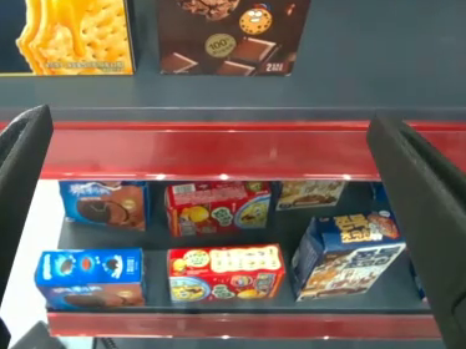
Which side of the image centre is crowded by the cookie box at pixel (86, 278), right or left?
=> left
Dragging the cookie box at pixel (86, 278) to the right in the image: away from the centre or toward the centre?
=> toward the centre
